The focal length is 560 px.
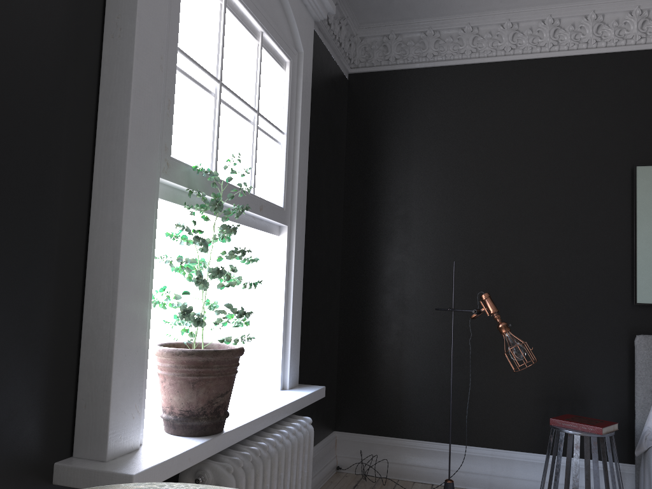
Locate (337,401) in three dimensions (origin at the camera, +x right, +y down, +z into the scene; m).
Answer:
(0.10, 1.27, 4.92)

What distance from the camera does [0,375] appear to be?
5.24 ft

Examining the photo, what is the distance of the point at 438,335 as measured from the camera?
15.5ft

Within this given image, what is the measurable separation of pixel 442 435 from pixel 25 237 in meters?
3.82

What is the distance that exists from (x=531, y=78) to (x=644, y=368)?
244 cm

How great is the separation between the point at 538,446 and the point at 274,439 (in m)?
2.67

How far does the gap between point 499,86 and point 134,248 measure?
377 centimetres

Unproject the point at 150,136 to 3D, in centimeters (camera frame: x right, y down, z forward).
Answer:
(-63, -43, 203)

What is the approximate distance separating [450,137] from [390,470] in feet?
9.35

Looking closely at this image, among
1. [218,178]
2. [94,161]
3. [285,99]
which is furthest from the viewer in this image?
[285,99]

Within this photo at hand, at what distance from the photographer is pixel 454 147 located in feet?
15.8

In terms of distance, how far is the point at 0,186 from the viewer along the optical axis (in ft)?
5.21

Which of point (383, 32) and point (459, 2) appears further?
point (383, 32)

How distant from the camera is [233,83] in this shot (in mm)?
2774

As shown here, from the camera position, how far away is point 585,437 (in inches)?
157

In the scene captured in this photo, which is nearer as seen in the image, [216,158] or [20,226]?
[20,226]

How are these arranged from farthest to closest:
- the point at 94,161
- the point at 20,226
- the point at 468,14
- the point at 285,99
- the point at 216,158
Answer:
the point at 468,14
the point at 285,99
the point at 216,158
the point at 94,161
the point at 20,226

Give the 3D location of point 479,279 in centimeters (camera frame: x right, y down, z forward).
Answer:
(127, 20, 466)

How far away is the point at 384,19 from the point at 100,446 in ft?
13.9

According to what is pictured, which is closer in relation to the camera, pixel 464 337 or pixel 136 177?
pixel 136 177

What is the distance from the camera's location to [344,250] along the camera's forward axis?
5.02 metres

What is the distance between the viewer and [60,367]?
5.97 ft

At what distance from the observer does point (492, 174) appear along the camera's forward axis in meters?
4.70
